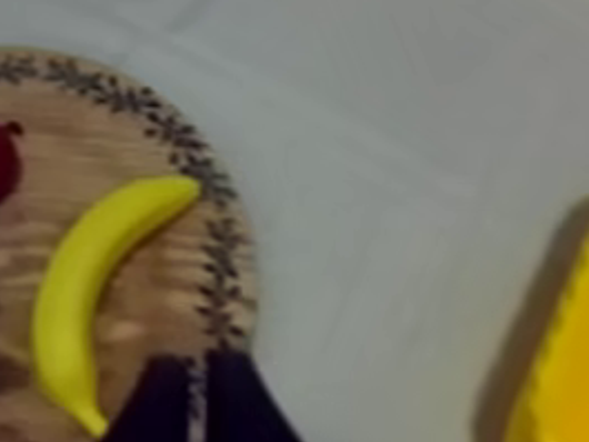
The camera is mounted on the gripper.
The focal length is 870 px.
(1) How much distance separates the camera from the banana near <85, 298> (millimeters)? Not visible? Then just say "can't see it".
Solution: 423 mm
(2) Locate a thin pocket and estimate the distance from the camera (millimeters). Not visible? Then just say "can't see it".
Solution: can't see it
